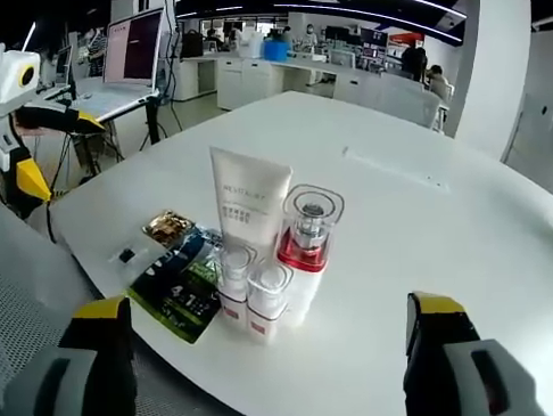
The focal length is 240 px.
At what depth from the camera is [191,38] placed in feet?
8.821

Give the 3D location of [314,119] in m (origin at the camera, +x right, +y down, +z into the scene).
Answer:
(0.134, -0.307, 0.789)

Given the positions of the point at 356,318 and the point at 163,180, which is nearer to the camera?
the point at 356,318

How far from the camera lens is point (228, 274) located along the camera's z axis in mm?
170

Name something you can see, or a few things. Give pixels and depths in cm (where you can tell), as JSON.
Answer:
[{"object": "mesh chair", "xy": [9, 307]}, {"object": "clear-capped red bottle", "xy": [307, 243]}, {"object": "white tube", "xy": [249, 200], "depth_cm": 16.6}, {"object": "green-and-black packet", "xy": [178, 278], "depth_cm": 27.6}, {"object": "small clear sachet", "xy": [125, 258]}, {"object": "round white table", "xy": [420, 250], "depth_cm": 34.1}]

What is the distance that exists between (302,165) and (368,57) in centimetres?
463.5

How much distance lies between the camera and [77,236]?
0.302 m

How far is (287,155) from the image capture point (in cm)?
55.3

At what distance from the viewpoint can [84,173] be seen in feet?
4.632

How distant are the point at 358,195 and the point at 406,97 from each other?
96.8cm

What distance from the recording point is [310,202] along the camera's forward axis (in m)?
0.154

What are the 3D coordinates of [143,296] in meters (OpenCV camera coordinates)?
(-0.160, 0.112, 0.248)

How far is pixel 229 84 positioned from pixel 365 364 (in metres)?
3.184

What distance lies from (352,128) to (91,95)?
2.963 ft

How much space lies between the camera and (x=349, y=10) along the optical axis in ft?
12.660

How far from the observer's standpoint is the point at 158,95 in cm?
52.4

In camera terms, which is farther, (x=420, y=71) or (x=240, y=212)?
(x=420, y=71)

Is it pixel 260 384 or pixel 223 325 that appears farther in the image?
pixel 223 325
